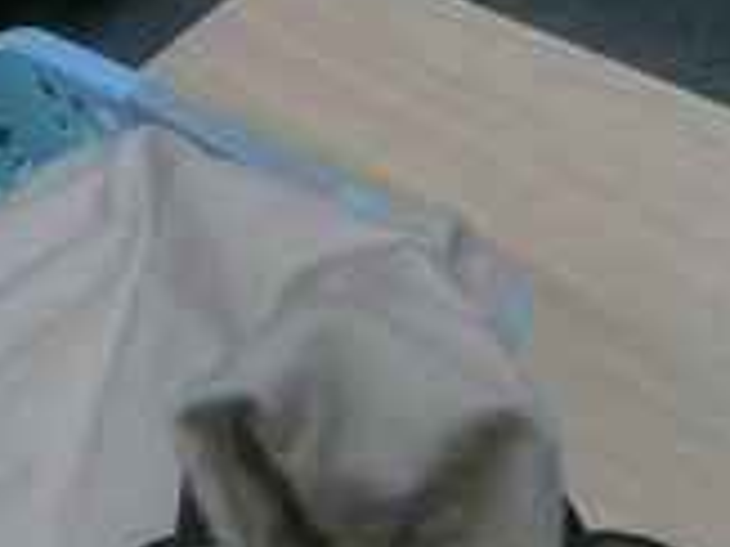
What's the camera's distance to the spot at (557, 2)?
146.0 cm

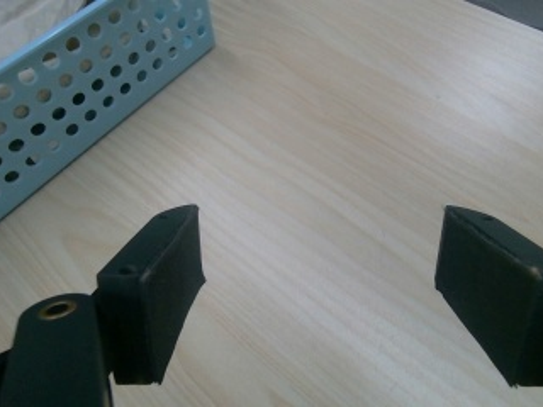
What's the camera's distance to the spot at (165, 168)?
25.1 cm

